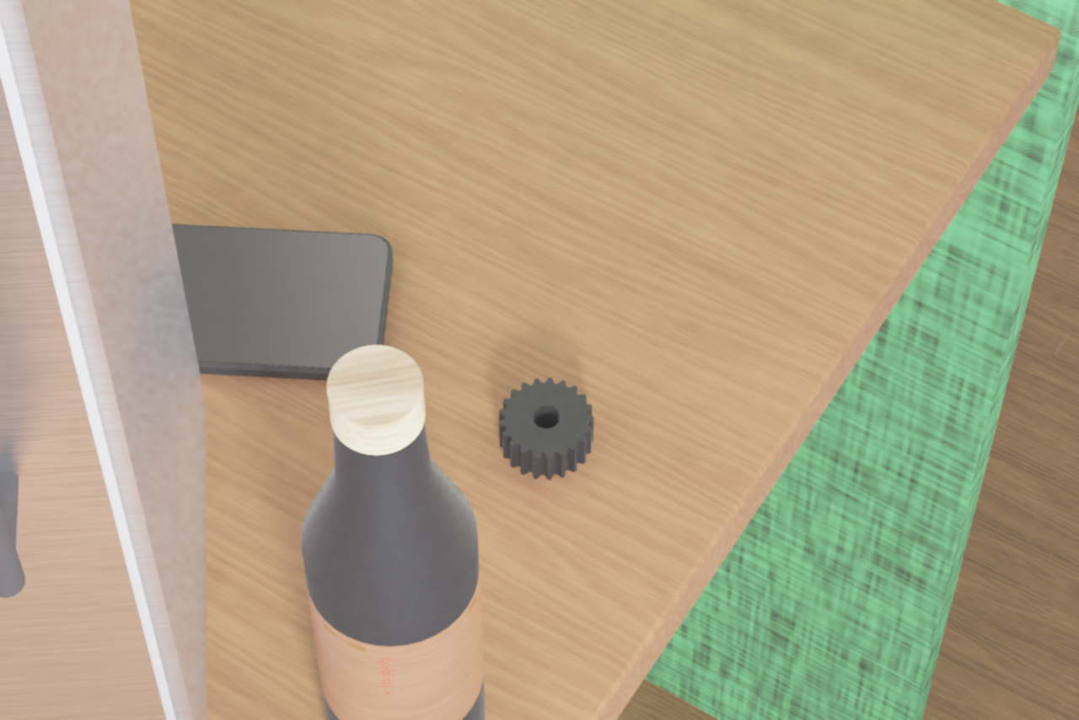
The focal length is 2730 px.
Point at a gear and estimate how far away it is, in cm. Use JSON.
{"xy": [546, 428], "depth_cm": 111.3}
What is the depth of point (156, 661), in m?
0.934
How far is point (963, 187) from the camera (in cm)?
119.8
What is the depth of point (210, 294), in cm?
114.1
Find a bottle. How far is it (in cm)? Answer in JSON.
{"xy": [391, 556], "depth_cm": 89.5}
